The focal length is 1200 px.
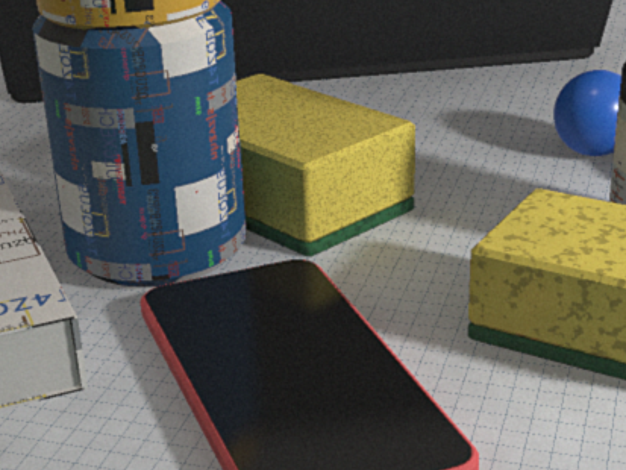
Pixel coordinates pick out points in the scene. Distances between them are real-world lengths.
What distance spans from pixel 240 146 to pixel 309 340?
11.3cm

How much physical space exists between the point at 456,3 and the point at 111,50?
285 millimetres

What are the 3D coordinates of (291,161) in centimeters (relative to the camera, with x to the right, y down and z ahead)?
(-0.8, -2.9, 47.6)

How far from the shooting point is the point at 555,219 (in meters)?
0.428

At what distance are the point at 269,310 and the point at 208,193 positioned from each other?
5.4cm

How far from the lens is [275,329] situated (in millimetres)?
421

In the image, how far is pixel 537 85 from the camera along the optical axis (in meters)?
0.665

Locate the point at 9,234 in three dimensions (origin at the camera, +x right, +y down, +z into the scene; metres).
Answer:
(-0.114, 0.000, 0.450)

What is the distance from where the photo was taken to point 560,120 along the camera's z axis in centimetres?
56.1

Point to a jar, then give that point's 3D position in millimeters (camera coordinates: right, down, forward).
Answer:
(141, 111), at (-61, -44, 432)

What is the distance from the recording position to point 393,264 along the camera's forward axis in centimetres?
48.0

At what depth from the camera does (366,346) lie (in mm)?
409

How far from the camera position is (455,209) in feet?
1.721

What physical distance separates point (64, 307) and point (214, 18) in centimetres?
12.1

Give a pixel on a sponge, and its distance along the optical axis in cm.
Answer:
(320, 166), 47.5 cm

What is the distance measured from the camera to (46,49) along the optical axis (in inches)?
17.16
